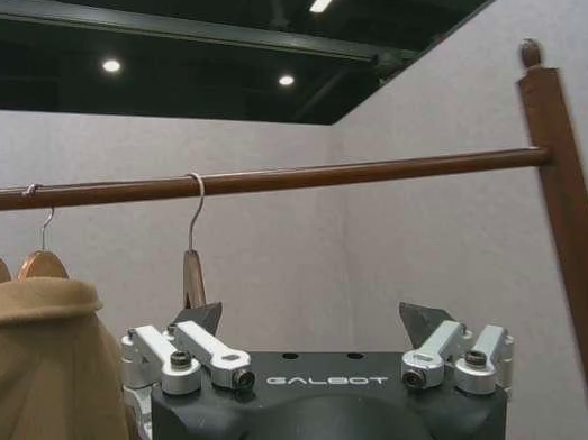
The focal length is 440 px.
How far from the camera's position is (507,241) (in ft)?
5.137

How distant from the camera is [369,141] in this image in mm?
2321

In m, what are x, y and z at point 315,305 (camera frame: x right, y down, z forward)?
(0.117, 0.464, 2.389)

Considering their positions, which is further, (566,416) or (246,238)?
(246,238)

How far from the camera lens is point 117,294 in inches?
79.34

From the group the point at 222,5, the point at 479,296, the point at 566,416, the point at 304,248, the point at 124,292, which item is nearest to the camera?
the point at 566,416

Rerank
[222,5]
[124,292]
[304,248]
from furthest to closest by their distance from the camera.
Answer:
[222,5], [304,248], [124,292]

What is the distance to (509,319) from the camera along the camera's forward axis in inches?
61.21

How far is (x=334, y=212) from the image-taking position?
8.328 ft

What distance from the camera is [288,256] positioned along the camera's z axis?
7.811 ft

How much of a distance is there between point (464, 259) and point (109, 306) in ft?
5.062

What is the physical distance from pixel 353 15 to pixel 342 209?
281.6 centimetres

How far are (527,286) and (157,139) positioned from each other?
177.1 cm

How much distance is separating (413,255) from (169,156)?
129.2cm

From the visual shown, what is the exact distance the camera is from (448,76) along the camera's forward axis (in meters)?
1.785

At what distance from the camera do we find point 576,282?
0.525m

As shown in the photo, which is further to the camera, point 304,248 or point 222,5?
point 222,5

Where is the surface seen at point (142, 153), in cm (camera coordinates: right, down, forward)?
(-75.4, -33.4, 217.6)

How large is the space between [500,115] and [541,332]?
0.764 m

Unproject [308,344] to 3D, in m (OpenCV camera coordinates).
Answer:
(0.078, 0.650, 2.313)

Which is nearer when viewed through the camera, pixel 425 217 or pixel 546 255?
pixel 546 255

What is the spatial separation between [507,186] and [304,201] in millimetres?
1155

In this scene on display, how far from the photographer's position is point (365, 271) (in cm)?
237.7
